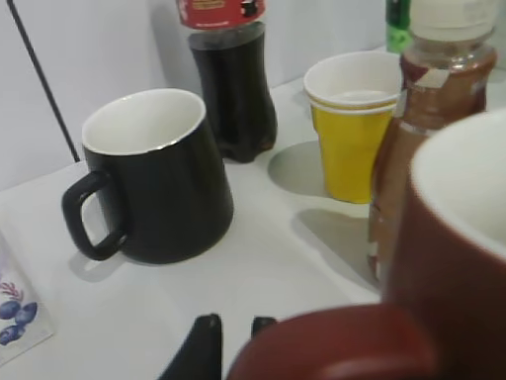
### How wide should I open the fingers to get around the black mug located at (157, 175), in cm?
My estimate is 10.3 centimeters.

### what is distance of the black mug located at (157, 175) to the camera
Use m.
Estimated at 0.283 meters.

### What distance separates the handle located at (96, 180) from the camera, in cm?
The depth is 28.3 centimeters.

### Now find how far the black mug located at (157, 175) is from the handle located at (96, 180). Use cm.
That's roughly 3.6 centimeters.

